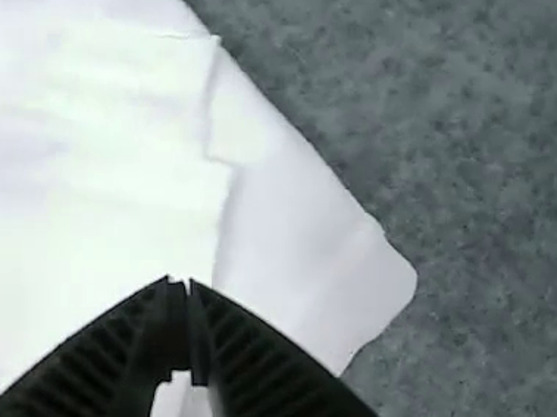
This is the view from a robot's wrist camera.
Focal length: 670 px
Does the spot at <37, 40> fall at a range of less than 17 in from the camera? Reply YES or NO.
YES
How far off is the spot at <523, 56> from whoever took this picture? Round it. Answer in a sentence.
I'd say 8 in.
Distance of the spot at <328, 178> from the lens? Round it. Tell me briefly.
8 in from the camera.
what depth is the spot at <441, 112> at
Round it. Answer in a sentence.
It's roughly 8 in from the lens.
